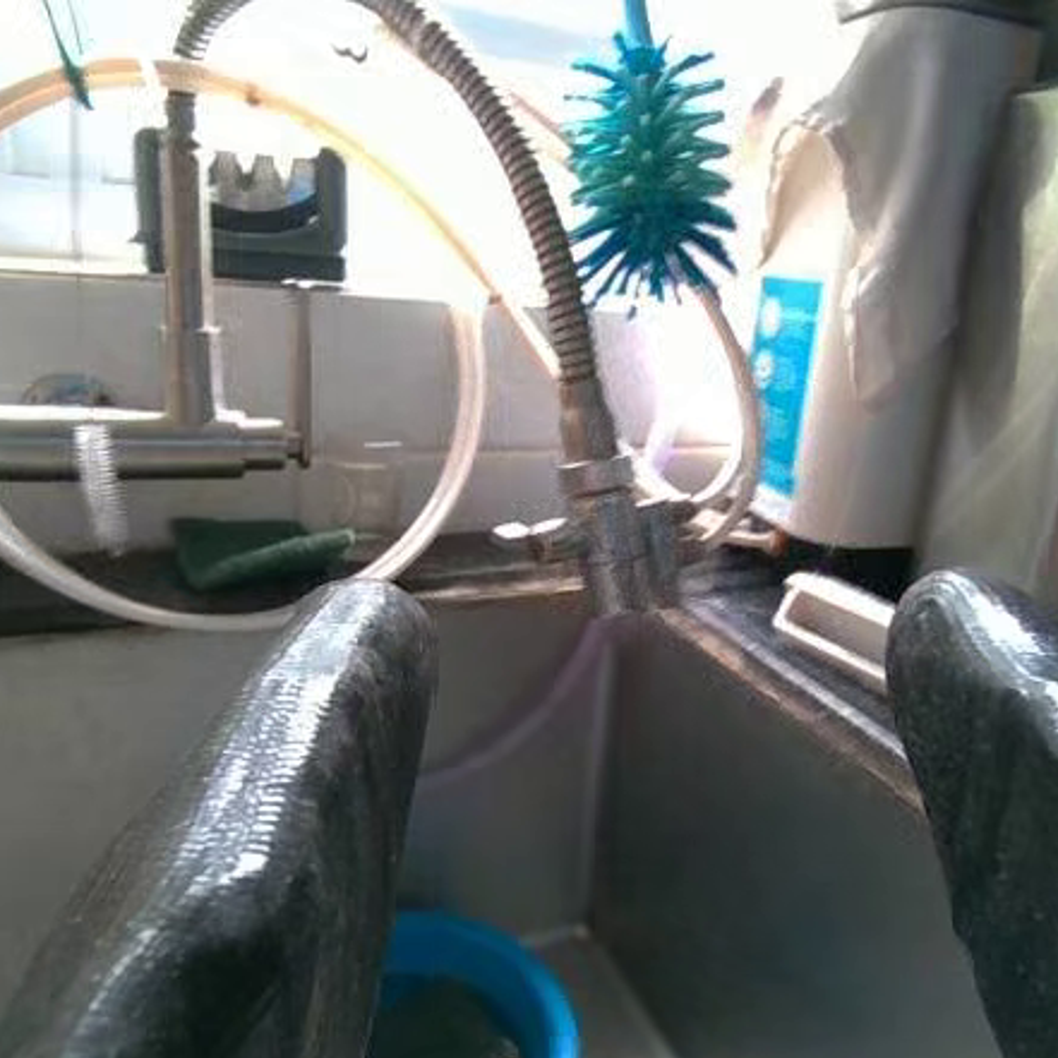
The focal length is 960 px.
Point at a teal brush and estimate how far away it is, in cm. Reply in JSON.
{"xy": [648, 185], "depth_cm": 30.4}
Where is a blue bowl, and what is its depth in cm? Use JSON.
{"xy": [435, 946], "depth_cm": 45.9}
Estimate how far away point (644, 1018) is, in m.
0.475
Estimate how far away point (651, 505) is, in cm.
31.2
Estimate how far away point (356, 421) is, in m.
0.440
